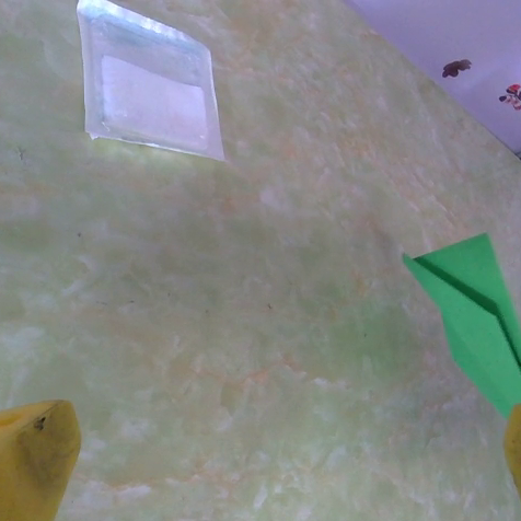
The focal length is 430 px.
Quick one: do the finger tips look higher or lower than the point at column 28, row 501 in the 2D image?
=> higher
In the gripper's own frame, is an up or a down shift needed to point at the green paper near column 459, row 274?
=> down
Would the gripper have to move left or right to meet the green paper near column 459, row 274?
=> right
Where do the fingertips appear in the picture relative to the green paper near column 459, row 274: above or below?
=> below
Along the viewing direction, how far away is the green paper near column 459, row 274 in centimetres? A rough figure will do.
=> about 33 centimeters
